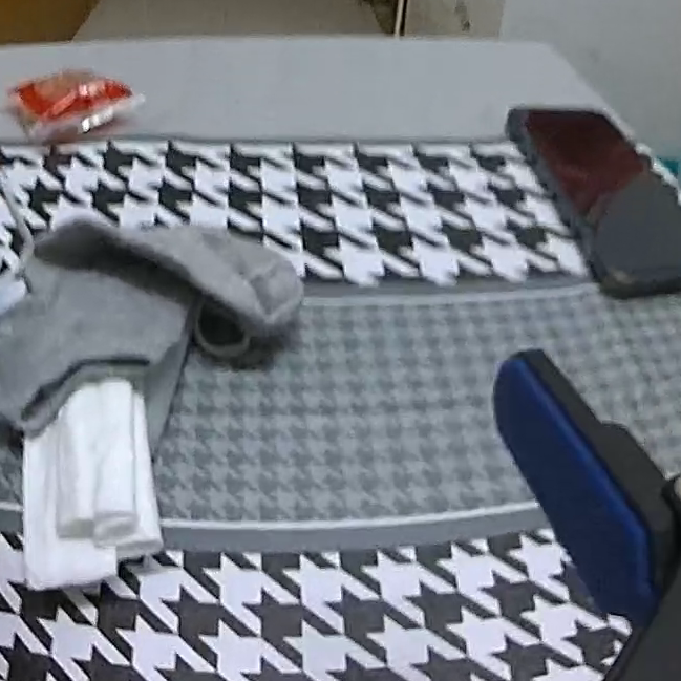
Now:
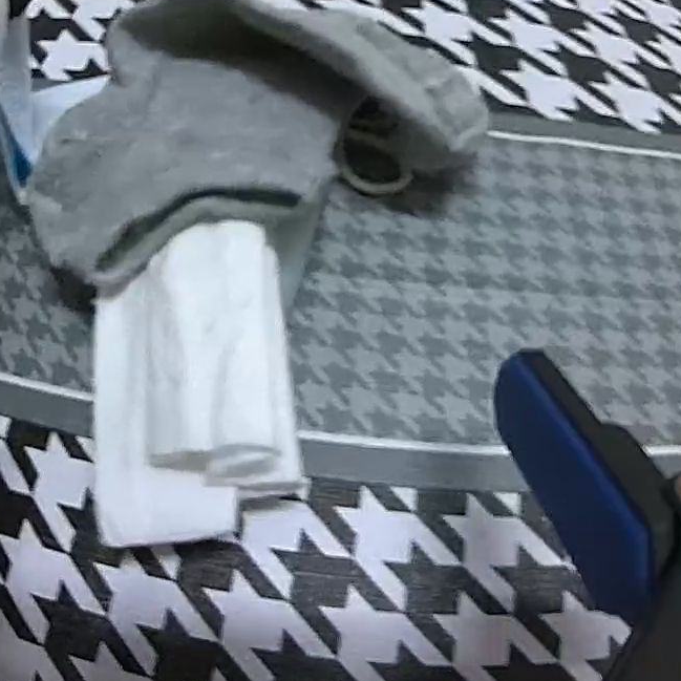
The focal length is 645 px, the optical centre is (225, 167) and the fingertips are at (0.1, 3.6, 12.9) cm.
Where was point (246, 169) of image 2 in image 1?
[121, 347]
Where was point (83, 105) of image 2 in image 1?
[9, 311]
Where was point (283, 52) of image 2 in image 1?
[144, 264]
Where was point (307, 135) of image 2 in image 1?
[164, 318]
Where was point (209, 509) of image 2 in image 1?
[99, 562]
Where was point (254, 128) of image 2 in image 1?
[124, 315]
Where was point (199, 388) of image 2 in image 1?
[86, 482]
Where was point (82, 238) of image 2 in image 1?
[12, 400]
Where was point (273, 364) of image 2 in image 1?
[136, 466]
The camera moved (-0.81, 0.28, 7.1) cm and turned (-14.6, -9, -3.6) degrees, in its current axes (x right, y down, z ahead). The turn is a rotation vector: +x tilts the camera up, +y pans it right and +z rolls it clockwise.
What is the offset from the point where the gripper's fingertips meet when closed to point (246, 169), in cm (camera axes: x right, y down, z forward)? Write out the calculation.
In image 1: (121, 347)
Lens distortion: too large to triangulate
Depth by eye ≈ 14.9 cm
Right of the camera = (x - centre x) * depth / focal length = (246 - 225) * 14.9 / 645 = 0.5 cm
Down from the camera = (y - centre y) * depth / focal length = (169 - 167) * 14.9 / 645 = 0.0 cm
From the fingertips = (right, down, depth) - fingertips = (0.5, 0.0, 14.9) - (0.1, 3.6, 12.9) = (0.4, -3.6, 2.0) cm
If I closed now, would that point be between the fingertips? no
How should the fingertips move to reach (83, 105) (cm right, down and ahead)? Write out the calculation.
In image 1: (9, 311)
Lens distortion: too large to triangulate
Depth by eye ≈ 17.1 cm
Right of the camera = (x - centre x) * depth / focal length = (83 - 225) * 17.1 / 645 = -3.8 cm
Down from the camera = (y - centre y) * depth / focal length = (105 - 167) * 17.1 / 645 = -1.6 cm
From the fingertips = (right, down, depth) - fingertips = (-3.8, -1.6, 17.1) - (0.1, 3.6, 12.9) = (-3.9, -5.2, 4.2) cm
If I closed now, would that point be between the fingertips? no
